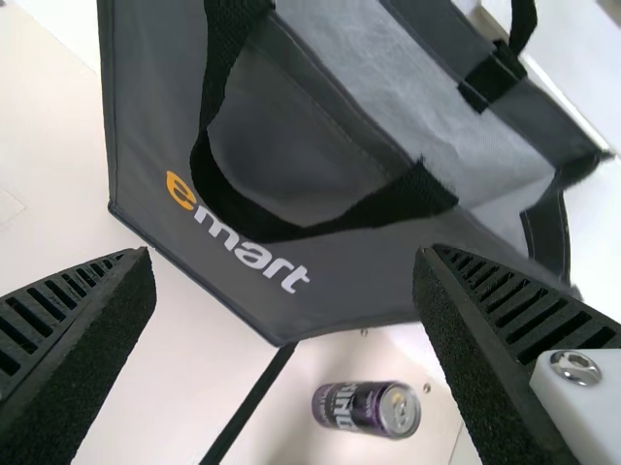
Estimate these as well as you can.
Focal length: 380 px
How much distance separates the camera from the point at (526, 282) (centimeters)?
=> roughly 8.9 centimeters
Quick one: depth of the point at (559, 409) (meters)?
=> roughly 0.057 meters
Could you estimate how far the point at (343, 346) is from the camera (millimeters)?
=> roughly 565 millimeters
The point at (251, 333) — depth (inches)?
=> roughly 20.1 inches
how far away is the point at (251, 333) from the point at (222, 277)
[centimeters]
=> roughly 12.4 centimeters
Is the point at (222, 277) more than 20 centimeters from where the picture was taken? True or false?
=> true
